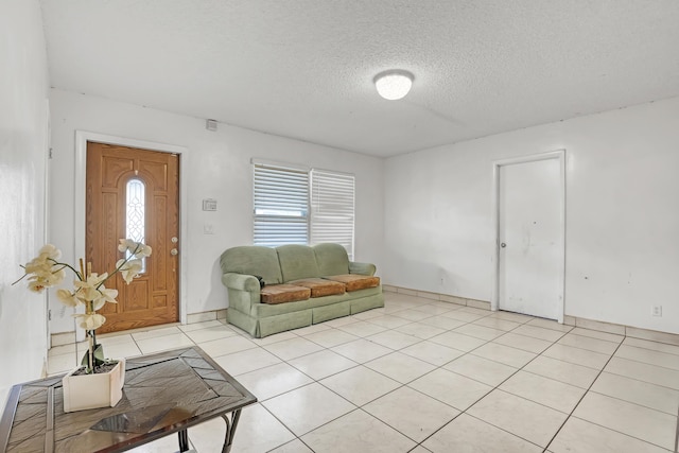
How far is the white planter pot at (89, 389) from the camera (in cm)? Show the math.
Edge pixels: (61, 384), (123, 384)
True span ≈ 19.6 cm
Span in the image = 123 − 61 = 62 px
Focal length ≈ 330 px
Depth = focal length × true span / span in the image = 330 × 19.6 / 62 = 104.3 cm
